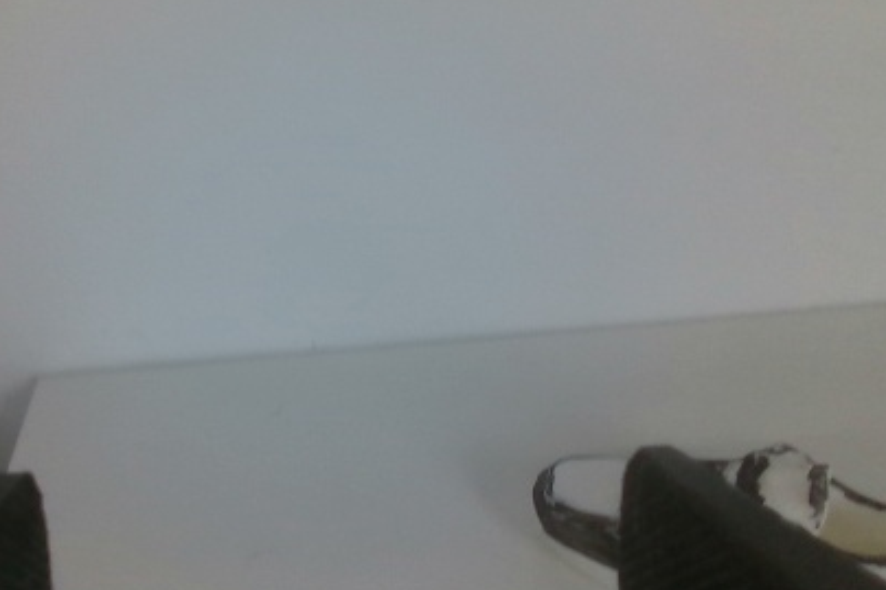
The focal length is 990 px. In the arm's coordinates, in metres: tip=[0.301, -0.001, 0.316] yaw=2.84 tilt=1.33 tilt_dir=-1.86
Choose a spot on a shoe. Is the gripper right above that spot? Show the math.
Shoe: at (869, 536)
Where the gripper would land: below the picture
Error right in the picture ~ 0.212 m
Error up in the picture ~ 0.200 m
Picture right, in the arm's axes = (cos(yaw), sin(yaw)) = (cos(2.84), sin(2.84)) = (-0.955, 0.297)
Picture up, in the arm's axes = (-sin(yaw), cos(yaw)) = (-0.297, -0.955)
Move = error right * picture right + error up * picture up = 0.212 * (-0.955, 0.297) + 0.200 * (-0.297, -0.955) = (-0.262, -0.128) m
Target = tip + move = (0.301, -0.001) + (-0.262, -0.128) = (0.039, -0.129) m
Distance to move = sqrt((-0.262)**2 + (-0.128)**2) = 0.292 m
Lined up (within 0.02 m)? 0.292 >= 0.02, so no
